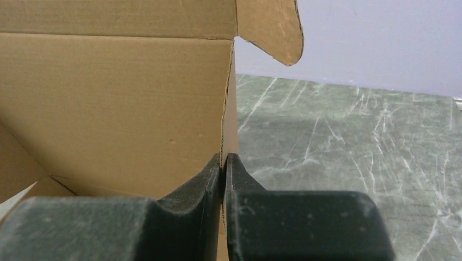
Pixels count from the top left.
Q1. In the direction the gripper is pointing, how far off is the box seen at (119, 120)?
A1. approx. 0.044 m

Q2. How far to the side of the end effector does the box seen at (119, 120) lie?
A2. left 0.087 m

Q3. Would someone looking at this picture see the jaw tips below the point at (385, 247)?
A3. no

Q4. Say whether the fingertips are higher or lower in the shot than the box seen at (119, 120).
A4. lower

